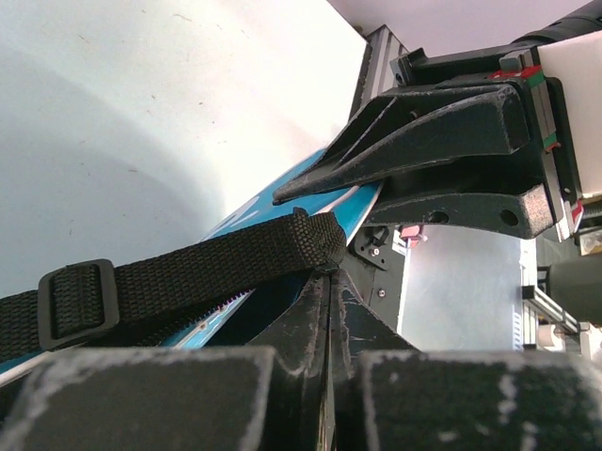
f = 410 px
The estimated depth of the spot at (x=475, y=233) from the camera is 72.2 cm.
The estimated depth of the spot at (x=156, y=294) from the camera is 12.4 cm.
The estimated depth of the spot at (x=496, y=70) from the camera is 15.6 cm.
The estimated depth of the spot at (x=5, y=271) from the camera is 28.5 cm.
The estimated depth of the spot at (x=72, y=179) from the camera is 32.3 cm.
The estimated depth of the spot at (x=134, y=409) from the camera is 3.3 cm.
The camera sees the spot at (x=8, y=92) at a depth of 31.0 cm.
